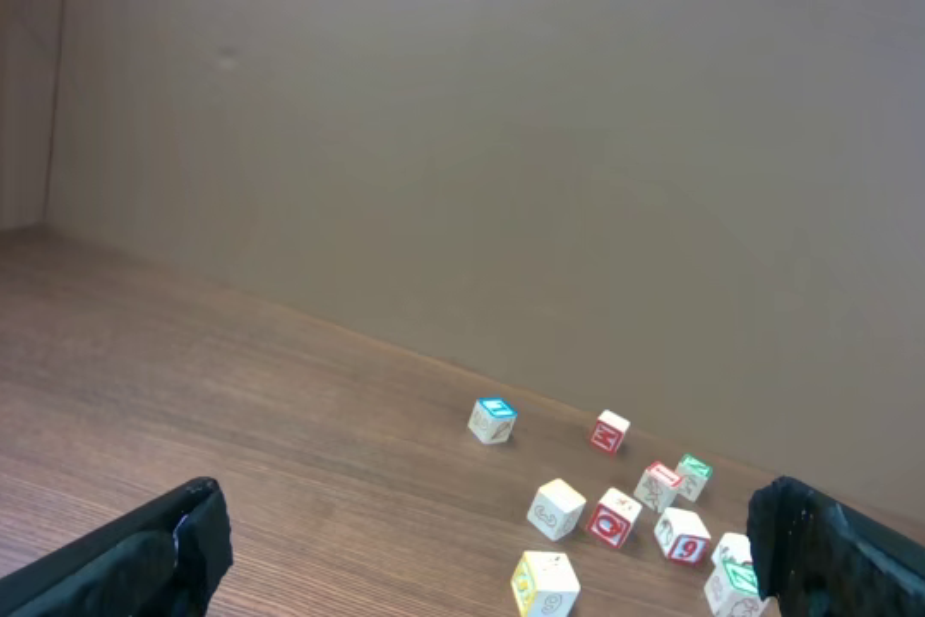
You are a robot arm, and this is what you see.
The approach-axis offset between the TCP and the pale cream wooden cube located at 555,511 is 24.2 centimeters.
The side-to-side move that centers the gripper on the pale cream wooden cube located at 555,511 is 4.1 centimeters right.
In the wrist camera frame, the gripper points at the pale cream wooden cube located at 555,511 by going down.
